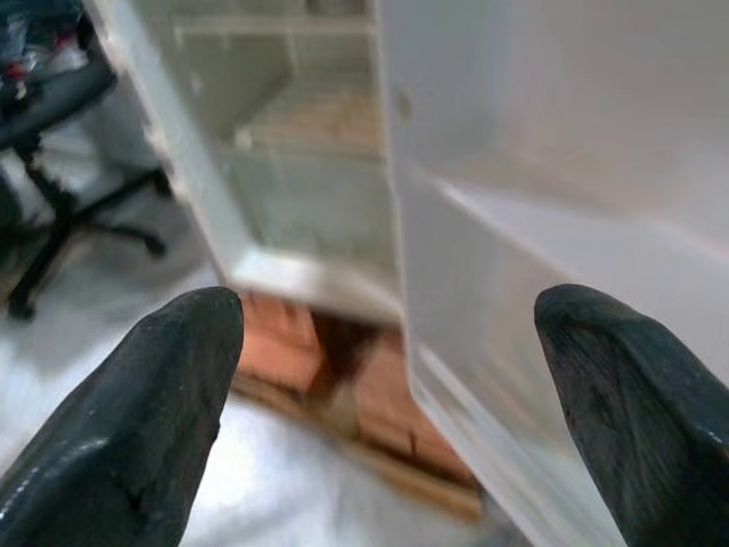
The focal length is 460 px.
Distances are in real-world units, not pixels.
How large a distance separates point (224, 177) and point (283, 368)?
379 millimetres

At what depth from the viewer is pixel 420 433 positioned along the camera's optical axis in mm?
696

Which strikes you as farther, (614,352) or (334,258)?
(334,258)

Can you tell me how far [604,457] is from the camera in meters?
0.076

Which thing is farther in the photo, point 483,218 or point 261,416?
point 261,416

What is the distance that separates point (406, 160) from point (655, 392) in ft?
0.940

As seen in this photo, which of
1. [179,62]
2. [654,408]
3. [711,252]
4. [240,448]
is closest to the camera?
[654,408]

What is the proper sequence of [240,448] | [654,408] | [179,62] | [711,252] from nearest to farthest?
[654,408] → [711,252] → [179,62] → [240,448]

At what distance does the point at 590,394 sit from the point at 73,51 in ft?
4.135

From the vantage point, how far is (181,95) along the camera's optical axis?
0.634m

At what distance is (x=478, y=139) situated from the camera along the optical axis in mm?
316

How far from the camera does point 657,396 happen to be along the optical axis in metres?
0.062

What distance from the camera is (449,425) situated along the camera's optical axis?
1.681 ft

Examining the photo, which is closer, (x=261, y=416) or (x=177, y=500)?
(x=177, y=500)

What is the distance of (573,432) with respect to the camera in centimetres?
8.7

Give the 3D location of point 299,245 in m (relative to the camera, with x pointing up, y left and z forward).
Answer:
(0.042, 0.123, 0.834)

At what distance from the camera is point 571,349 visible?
0.278ft

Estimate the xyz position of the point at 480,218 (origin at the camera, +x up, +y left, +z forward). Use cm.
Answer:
(3.3, -7.5, 30.4)

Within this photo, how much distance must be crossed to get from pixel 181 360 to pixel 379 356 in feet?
2.294

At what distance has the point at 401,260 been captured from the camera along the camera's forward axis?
41.1cm

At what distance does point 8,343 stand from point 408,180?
4.016ft

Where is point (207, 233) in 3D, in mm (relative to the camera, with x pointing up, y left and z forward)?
(59, 262, 754)

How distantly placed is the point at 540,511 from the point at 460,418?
0.110 m
